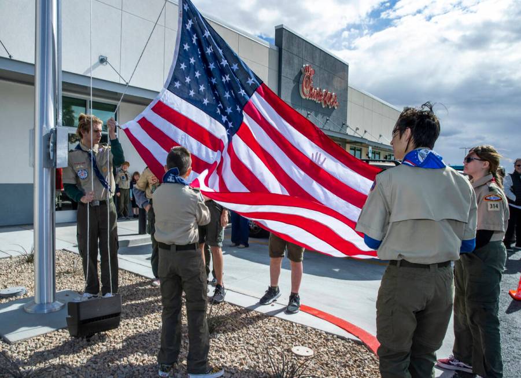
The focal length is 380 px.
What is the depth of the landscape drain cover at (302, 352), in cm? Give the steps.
Edges: (291, 349), (314, 353)
True size ≈ 20.8 cm
Apparent size = √((314 − 291)² + (353 − 349)²) = 23 px
Depth = focal length × true size / apparent size = 380 × 20.8 / 23 = 343.7 cm
